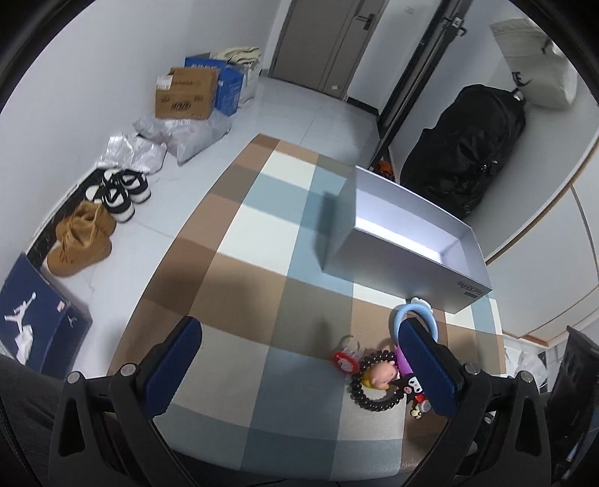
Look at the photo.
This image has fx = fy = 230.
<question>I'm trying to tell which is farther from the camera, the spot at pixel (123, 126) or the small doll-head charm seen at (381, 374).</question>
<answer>The spot at pixel (123, 126).</answer>
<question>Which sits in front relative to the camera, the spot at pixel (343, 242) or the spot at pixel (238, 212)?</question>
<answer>The spot at pixel (343, 242).</answer>
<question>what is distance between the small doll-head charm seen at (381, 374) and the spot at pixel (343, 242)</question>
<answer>10.6cm.</answer>
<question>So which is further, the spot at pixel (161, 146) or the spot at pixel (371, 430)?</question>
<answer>The spot at pixel (161, 146).</answer>
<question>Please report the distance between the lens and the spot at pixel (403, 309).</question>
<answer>20.0cm.</answer>
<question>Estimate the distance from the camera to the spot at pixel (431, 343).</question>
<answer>8.0cm.</answer>
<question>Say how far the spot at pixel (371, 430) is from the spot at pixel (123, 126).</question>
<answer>117.4cm.</answer>
